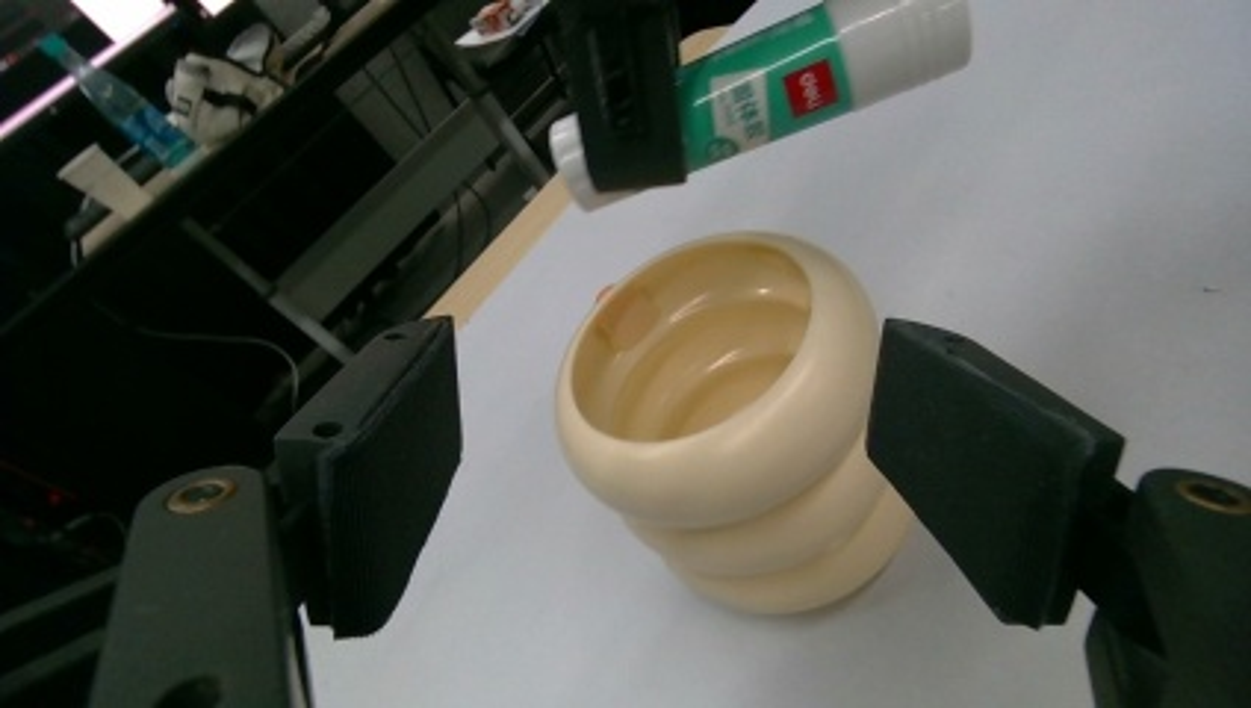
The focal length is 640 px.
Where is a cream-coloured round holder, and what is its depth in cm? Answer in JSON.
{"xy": [715, 387], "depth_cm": 24.8}
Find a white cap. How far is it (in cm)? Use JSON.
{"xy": [904, 36], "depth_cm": 14.0}
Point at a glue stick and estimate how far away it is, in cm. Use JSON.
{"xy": [857, 51], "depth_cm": 14.2}
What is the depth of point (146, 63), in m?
1.236
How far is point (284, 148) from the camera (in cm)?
157.1
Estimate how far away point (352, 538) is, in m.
0.071
